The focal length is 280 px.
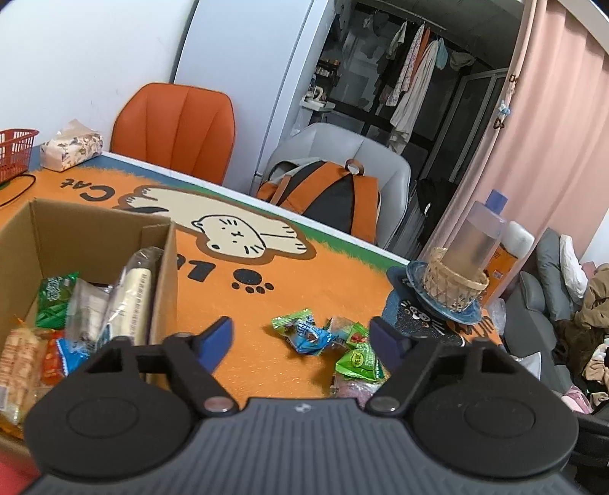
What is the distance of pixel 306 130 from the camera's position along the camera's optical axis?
0.91m

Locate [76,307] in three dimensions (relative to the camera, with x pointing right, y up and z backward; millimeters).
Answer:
(-169, -40, -160)

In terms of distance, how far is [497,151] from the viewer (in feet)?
4.06

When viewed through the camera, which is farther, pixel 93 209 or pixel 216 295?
pixel 216 295

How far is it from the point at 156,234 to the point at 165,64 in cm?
109.9

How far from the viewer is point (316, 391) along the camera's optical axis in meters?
0.25

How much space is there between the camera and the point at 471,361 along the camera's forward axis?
2.88 inches

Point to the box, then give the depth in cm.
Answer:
(94, 244), 21.0 cm

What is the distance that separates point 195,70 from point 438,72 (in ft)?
8.98

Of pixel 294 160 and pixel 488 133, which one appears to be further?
pixel 488 133

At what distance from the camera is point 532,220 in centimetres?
141.9

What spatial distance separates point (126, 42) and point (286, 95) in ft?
2.13

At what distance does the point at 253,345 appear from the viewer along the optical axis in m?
0.27

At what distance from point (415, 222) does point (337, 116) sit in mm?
1820

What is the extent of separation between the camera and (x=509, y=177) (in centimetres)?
130.6

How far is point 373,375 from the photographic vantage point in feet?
0.81

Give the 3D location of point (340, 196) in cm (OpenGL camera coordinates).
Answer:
(11.0, 16.3, -78.8)

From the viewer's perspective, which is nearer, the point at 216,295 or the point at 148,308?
the point at 148,308
